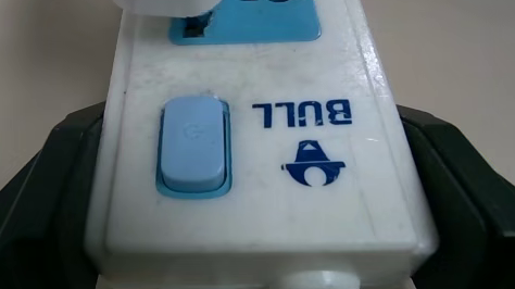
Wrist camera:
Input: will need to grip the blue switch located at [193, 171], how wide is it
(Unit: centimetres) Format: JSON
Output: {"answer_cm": 1.1}
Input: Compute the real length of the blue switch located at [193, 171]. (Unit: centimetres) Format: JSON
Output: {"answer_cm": 1.9}
